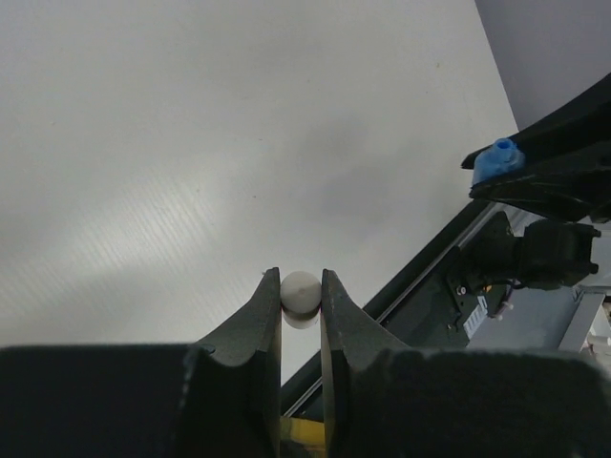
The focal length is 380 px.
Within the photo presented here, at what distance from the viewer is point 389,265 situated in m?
0.477

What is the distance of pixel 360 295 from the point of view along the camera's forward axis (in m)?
0.445

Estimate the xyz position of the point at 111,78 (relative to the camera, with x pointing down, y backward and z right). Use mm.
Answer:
(-128, -304, -161)

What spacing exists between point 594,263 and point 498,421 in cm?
52.8

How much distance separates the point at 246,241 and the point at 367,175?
183mm

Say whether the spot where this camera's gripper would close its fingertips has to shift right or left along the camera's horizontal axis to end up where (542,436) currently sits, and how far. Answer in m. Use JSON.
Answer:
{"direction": "right", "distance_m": 0.021}

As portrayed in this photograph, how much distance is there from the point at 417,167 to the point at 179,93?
1.073 feet

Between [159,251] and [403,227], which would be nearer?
[159,251]

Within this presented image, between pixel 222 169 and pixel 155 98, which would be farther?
pixel 222 169

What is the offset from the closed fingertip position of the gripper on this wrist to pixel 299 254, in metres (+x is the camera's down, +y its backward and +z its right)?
(0.003, -0.249, -0.007)

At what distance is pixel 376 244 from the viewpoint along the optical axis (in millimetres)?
466

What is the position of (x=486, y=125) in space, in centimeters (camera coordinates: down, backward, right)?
(-18.5, -62.7, 30.2)

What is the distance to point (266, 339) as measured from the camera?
0.270 feet

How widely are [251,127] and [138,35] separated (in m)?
0.123

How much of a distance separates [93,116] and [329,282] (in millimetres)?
268

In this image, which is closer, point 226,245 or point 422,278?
point 226,245

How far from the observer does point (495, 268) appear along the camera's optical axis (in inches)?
21.18

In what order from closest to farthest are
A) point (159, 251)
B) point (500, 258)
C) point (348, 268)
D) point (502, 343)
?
point (159, 251), point (348, 268), point (500, 258), point (502, 343)

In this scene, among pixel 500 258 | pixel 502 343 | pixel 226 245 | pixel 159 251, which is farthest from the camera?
pixel 502 343

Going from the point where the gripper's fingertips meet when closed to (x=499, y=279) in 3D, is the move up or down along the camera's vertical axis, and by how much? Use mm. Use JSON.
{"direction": "down", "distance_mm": 47}

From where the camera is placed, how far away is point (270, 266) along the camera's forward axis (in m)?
0.379

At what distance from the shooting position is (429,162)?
533mm

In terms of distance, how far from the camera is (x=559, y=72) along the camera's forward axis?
0.639 meters

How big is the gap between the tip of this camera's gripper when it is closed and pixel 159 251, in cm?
20.9

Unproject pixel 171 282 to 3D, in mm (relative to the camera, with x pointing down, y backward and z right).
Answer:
(41, -322, -117)

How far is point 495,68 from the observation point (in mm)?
656

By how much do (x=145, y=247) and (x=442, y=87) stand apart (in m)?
0.483
